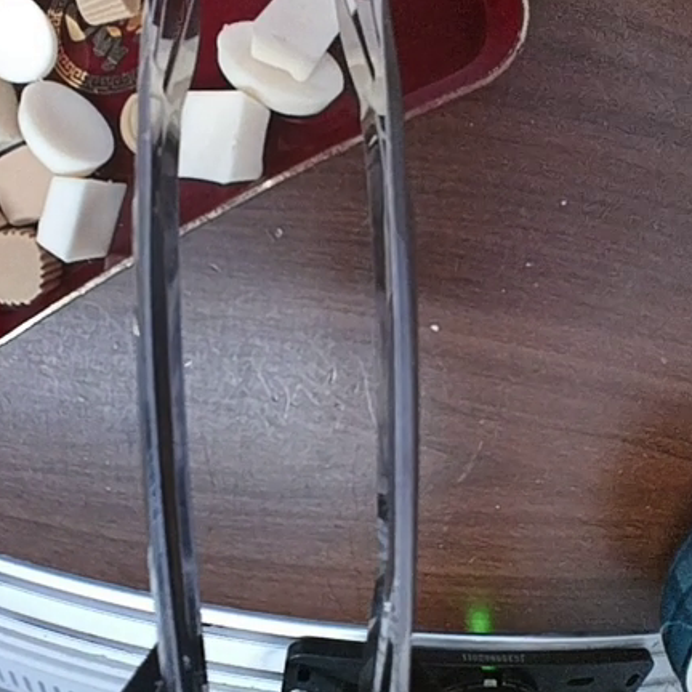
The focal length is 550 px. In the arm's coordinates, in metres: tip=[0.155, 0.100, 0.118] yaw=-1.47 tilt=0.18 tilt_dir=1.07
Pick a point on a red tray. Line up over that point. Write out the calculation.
Red tray: at (458, 31)
Spot straight below the gripper: (325, 419)
Error right in the picture ≈ 0.046 m
Error up in the picture ≈ 0.135 m
Picture right, in the arm's axes = (cos(yaw), sin(yaw)) = (cos(-1.47), sin(-1.47)) = (0.101, -0.995)
Picture up, in the arm's axes = (-sin(yaw), cos(yaw)) = (0.995, 0.101)
Move = error right · picture right + error up · picture up = 0.046 · (0.101, -0.995) + 0.135 · (0.995, 0.101) = (0.139, -0.032) m
New position = tip + move = (0.155, 0.100) + (0.139, -0.032) = (0.294, 0.068) m
Length of the move = √(0.139² + (-0.032)²) = 0.143 m
Lined up to begin with (within 0.02 m)? 0.143 ≥ 0.02, so no
